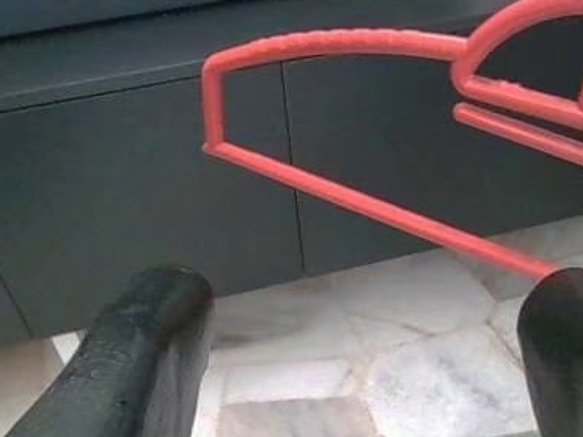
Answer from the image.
In the actual world, the point at column 62, row 99 is how far from the point at column 445, row 307?
=> Approximately 27.3 inches.
How much is the distance from the point at column 310, row 345 to the point at column 454, row 423?
=> Approximately 10.7 inches.
What's the straight distance from the point at column 154, row 96 over to the point at column 293, row 140?
=> Approximately 6.3 inches.
Identify whichever of the point at column 454, row 423 and the point at column 293, row 140 lies farther from the camera.
=> The point at column 454, row 423.
Which object has the greater depth, the point at column 456, row 378 or the point at column 62, row 99?
=> The point at column 456, row 378.
How far is the point at column 310, row 345 from me, looking through this camera?
=> Approximately 40.9 inches.
Which of the two, the point at column 445, row 307 or the point at column 154, row 96, is further from the camera?
=> The point at column 445, row 307.
